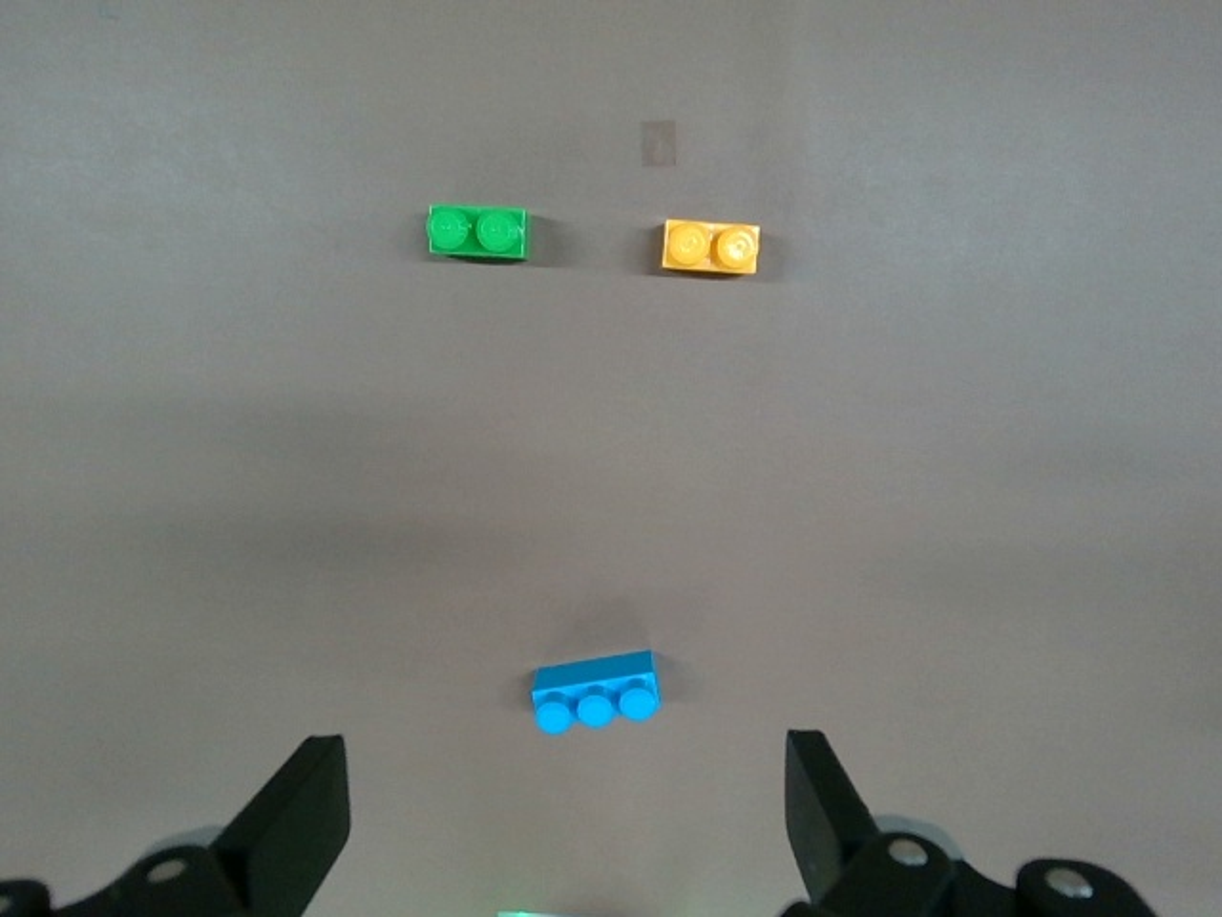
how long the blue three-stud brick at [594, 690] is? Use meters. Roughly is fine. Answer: About 0.10 meters
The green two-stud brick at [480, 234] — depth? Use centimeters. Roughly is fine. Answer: About 47 centimeters
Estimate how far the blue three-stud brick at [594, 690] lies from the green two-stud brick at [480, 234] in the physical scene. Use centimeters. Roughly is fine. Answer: About 34 centimeters
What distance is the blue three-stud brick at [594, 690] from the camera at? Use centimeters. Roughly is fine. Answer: About 56 centimeters
